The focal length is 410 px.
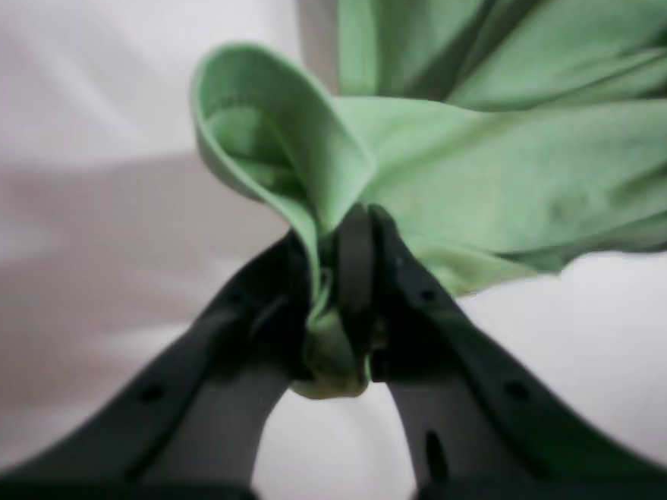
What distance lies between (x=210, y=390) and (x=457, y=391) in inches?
1.57

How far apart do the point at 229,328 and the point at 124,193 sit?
0.17 meters

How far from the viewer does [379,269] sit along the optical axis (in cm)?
9.7

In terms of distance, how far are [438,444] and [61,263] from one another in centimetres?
22.0

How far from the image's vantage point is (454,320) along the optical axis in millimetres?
78

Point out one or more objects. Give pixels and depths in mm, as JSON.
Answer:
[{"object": "T-shirt", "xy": [529, 161], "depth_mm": 142}]

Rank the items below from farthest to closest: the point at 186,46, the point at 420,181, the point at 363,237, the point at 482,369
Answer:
1. the point at 186,46
2. the point at 420,181
3. the point at 363,237
4. the point at 482,369

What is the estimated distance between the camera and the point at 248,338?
78 mm

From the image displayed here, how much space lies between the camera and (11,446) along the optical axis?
0.786 feet

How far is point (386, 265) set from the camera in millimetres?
96

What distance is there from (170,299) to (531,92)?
190mm

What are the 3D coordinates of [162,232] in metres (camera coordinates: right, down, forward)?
(-0.087, -0.009, 0.211)

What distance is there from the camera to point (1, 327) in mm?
230

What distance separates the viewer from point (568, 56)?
155 millimetres

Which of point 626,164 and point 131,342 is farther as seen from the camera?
point 131,342

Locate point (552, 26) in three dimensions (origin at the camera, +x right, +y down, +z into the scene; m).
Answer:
(0.081, -0.082, 0.151)

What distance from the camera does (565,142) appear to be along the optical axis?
142 millimetres
